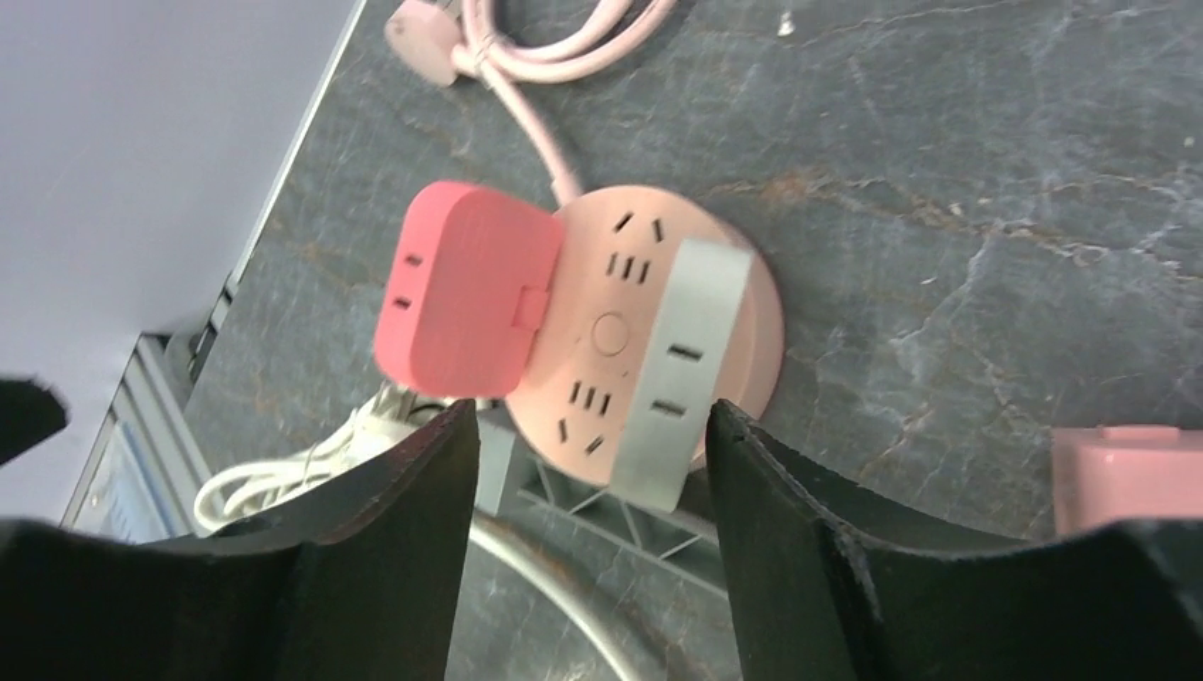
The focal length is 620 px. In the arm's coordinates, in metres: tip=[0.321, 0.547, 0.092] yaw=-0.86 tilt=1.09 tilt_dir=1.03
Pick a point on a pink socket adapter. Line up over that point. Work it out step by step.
Pink socket adapter: pixel (590, 312)
Where the gripper would land: (708, 412)
Error right in the picture ~ -0.029 m
Error up in the picture ~ 0.033 m
Picture right, in the arm's axes = (cos(yaw), sin(yaw)) = (cos(-0.86), sin(-0.86)) = (0.652, -0.758)
Picture up, in the arm's axes = (-sin(yaw), cos(yaw)) = (0.758, 0.652)
Move = error right * picture right + error up * picture up = -0.029 * (0.652, -0.758) + 0.033 * (0.758, 0.652) = (0.006, 0.043) m
Target = tip + move = (0.321, 0.547) + (0.006, 0.043) = (0.327, 0.590) m
Distance to move = sqrt(0.006**2 + 0.043**2) = 0.043 m
Lined up before moving (within 0.02 m)? 0.043 >= 0.02, so no
